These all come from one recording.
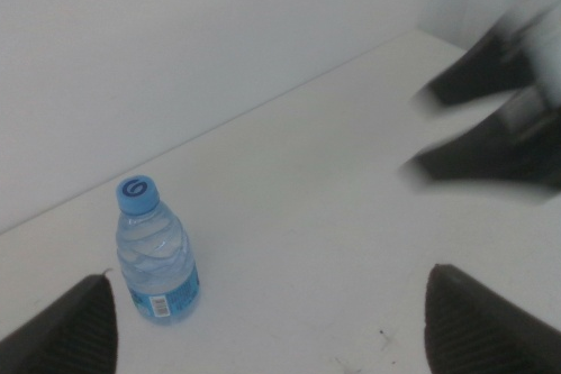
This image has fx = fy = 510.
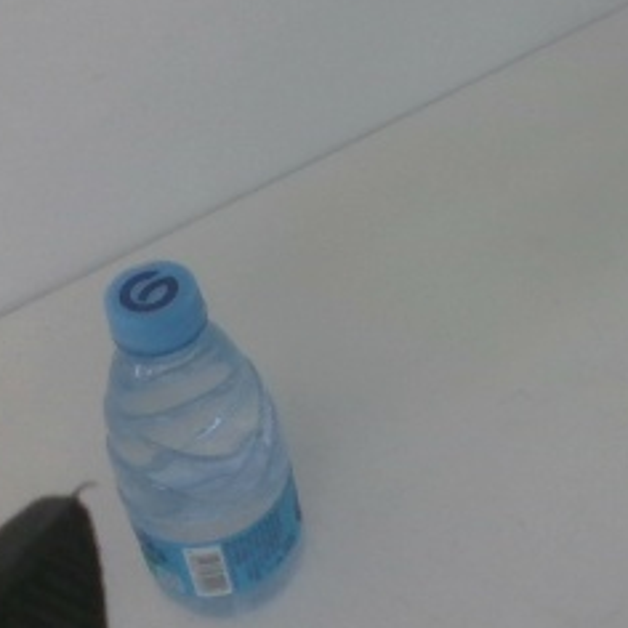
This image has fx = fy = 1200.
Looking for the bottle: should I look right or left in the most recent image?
Left.
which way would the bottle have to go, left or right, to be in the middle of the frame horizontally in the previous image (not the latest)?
Right.
